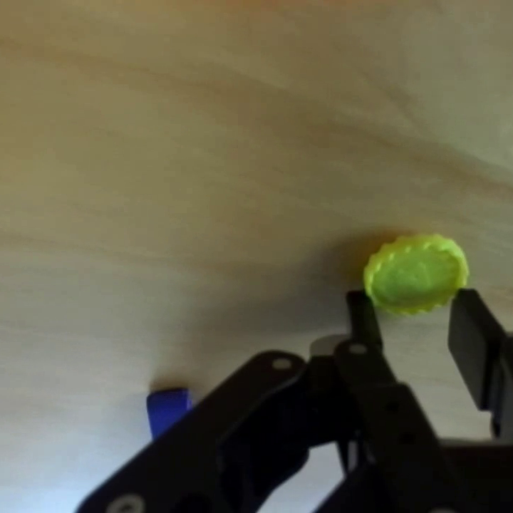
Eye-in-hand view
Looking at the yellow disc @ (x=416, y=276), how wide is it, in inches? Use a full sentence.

Width-wise, the yellow disc @ (x=416, y=276) comes in at 1.3 in.

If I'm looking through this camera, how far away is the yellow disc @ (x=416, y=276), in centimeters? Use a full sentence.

From the lens, the yellow disc @ (x=416, y=276) is about 16.4 cm away.

